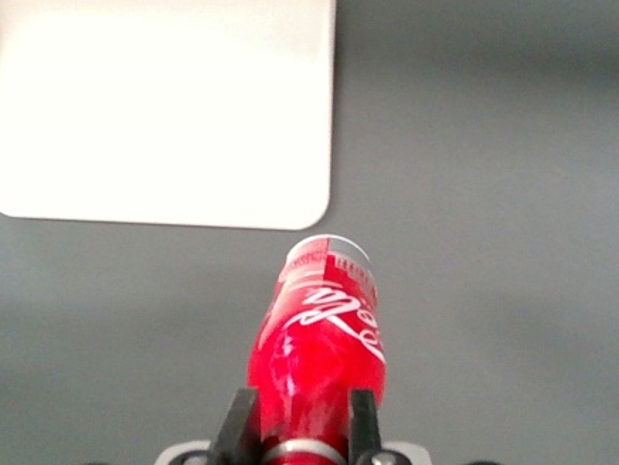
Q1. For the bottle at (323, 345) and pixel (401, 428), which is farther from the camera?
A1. pixel (401, 428)

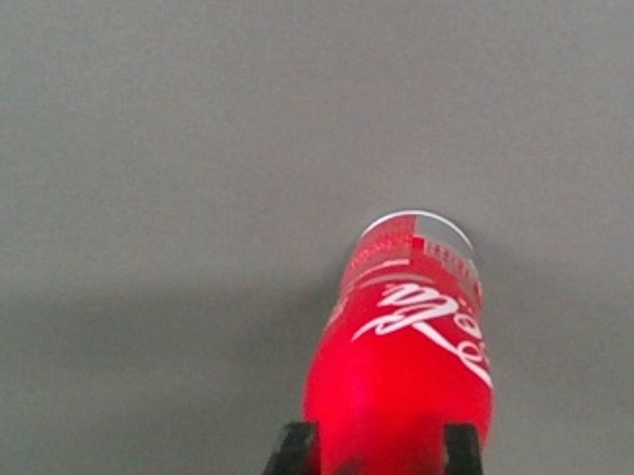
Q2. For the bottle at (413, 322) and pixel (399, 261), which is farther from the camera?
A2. pixel (399, 261)

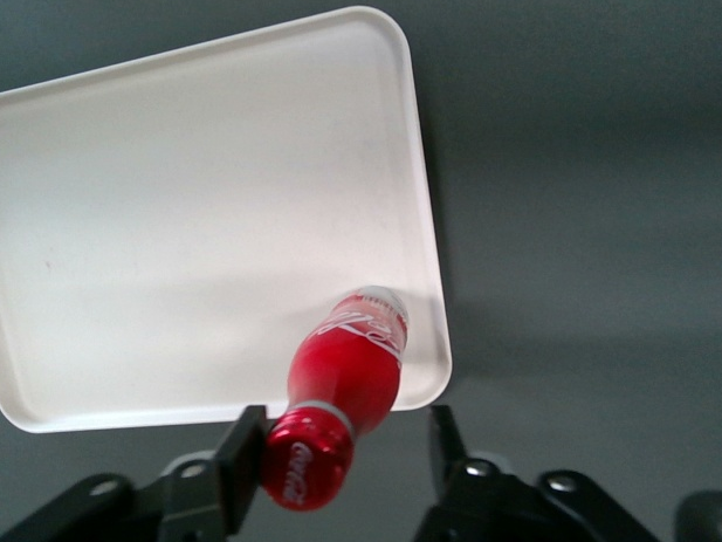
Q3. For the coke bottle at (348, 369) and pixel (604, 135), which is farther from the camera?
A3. pixel (604, 135)

